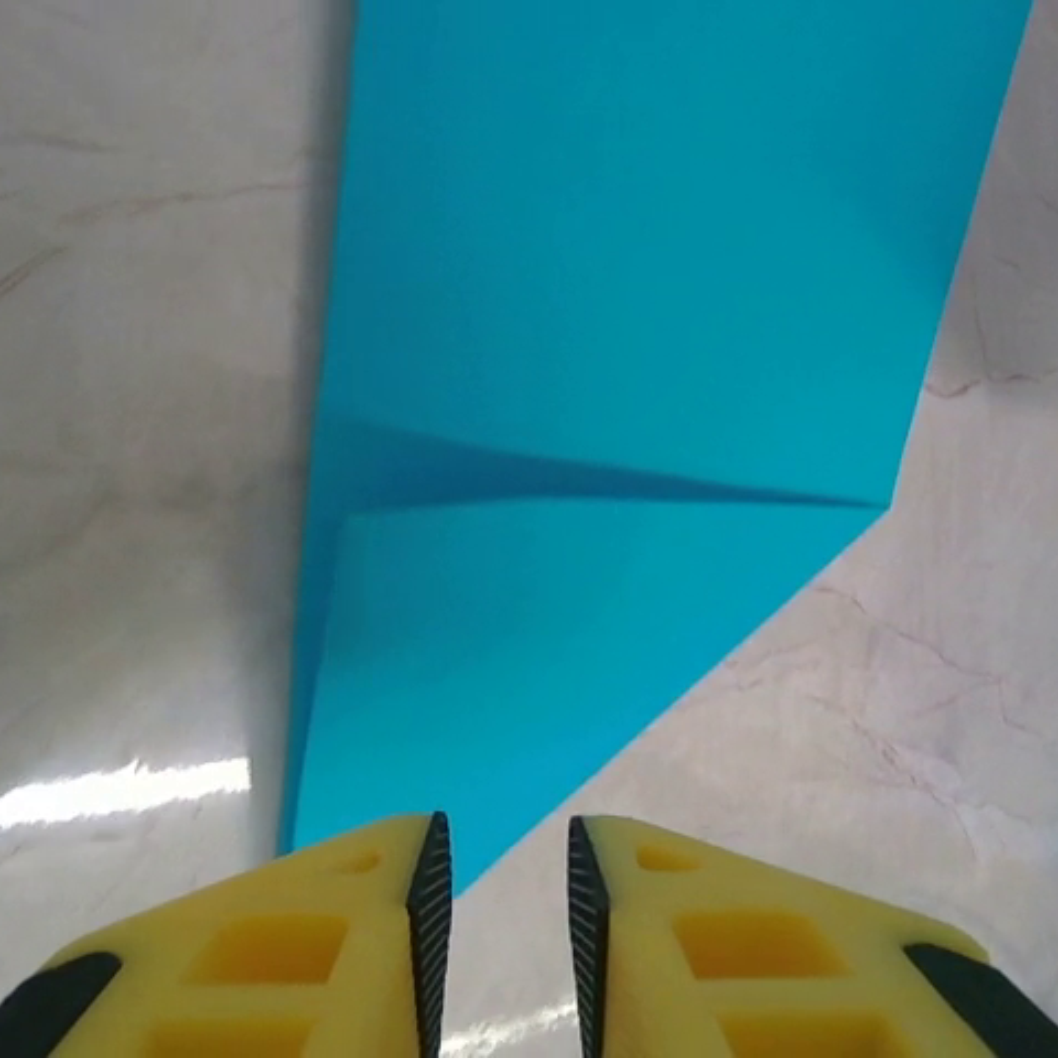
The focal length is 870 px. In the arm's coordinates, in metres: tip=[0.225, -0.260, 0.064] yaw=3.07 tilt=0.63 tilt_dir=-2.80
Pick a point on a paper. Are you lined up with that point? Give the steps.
Paper: pixel (646, 331)
Spot straight below the gripper: (329, 709)
Error right in the picture ≈ 0.060 m
Error up in the picture ≈ 0.055 m
Picture right, in the arm's axes = (cos(yaw), sin(yaw)) = (cos(3.07), sin(3.07)) = (-0.997, 0.072)
Picture up, in the arm's axes = (-sin(yaw), cos(yaw)) = (-0.072, -0.997)
Move = error right * picture right + error up * picture up = 0.060 * (-0.997, 0.072) + 0.055 * (-0.072, -0.997) = (-0.064, -0.051) m
Target = tip + move = (0.225, -0.260) + (-0.064, -0.051) = (0.161, -0.311) m
Distance to move = sqrt((-0.064)^2 + (-0.051)^2) = 0.082 m
Lined up (within 0.02 m)? 0.082 >= 0.02, so no
